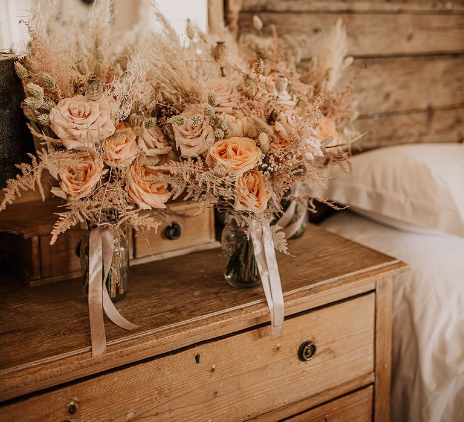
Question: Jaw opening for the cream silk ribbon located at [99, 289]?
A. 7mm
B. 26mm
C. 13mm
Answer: B.

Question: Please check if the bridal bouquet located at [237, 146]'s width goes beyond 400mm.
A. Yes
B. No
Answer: B.

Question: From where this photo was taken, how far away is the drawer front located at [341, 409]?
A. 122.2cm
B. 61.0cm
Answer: A.

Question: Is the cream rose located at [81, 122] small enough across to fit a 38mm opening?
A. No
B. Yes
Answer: A.

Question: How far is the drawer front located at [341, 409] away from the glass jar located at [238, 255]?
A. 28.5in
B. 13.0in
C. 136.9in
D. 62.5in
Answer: B.

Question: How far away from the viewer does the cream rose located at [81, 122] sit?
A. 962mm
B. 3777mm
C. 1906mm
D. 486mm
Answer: A.

